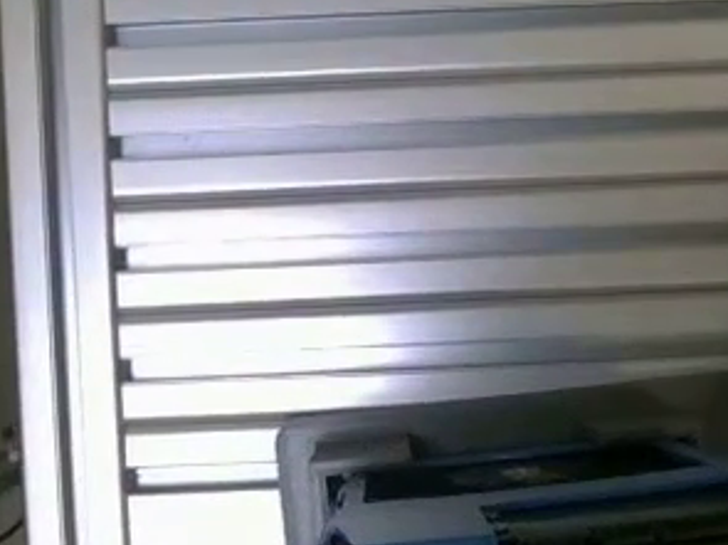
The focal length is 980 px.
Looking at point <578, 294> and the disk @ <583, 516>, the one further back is point <578, 294>.
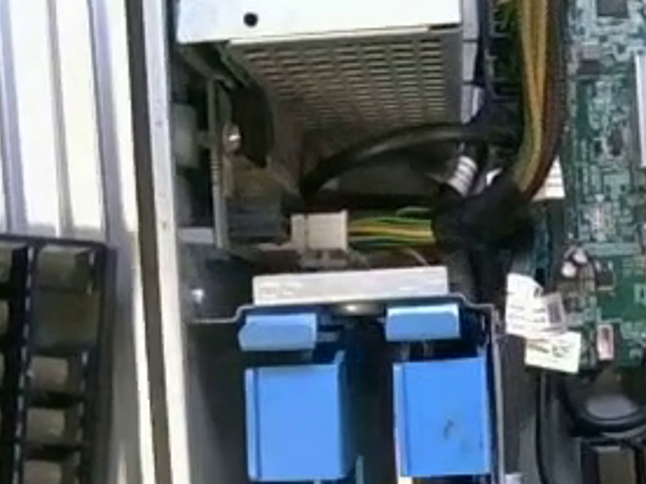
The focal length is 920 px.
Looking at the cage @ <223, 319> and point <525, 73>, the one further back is point <525, 73>.
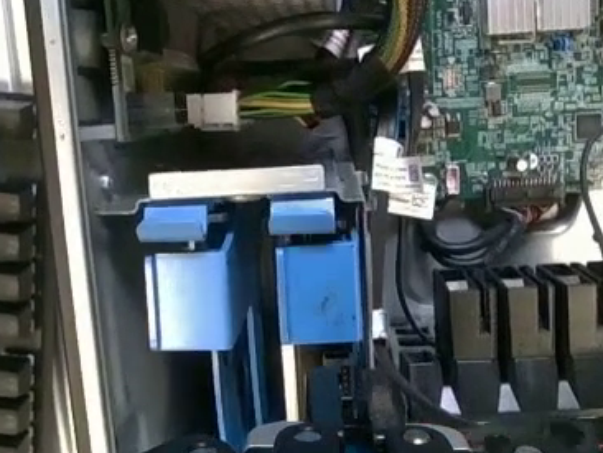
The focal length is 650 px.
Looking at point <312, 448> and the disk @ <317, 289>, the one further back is the disk @ <317, 289>.
